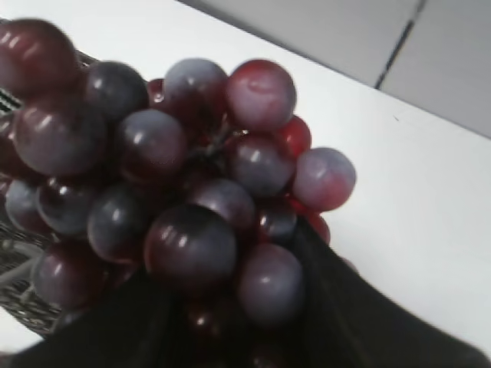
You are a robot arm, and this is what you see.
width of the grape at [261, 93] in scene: 0.7 in
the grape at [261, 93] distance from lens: 3.9 in
